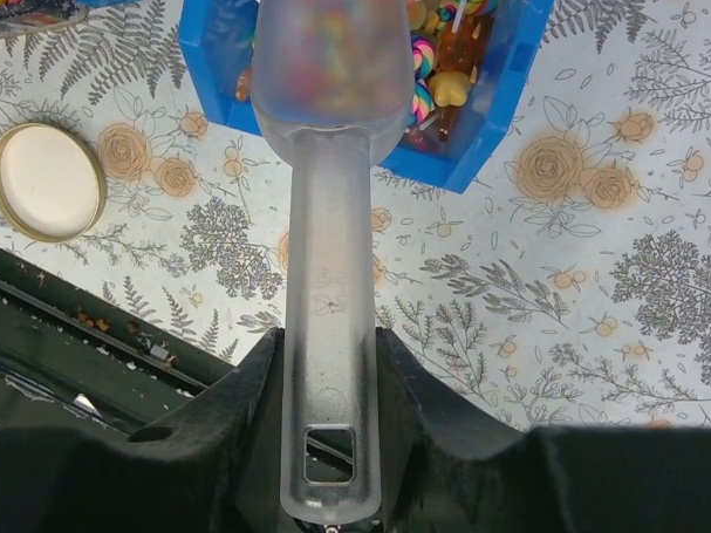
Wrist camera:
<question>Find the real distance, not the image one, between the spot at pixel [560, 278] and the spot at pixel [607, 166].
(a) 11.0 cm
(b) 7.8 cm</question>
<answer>(b) 7.8 cm</answer>
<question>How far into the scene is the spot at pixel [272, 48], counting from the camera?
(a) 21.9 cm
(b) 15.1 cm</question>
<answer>(b) 15.1 cm</answer>
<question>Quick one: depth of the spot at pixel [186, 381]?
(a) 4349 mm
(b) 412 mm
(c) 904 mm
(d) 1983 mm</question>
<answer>(b) 412 mm</answer>
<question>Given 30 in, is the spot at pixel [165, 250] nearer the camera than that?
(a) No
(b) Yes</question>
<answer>(b) Yes</answer>
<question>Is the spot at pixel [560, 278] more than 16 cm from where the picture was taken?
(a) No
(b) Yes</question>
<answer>(b) Yes</answer>
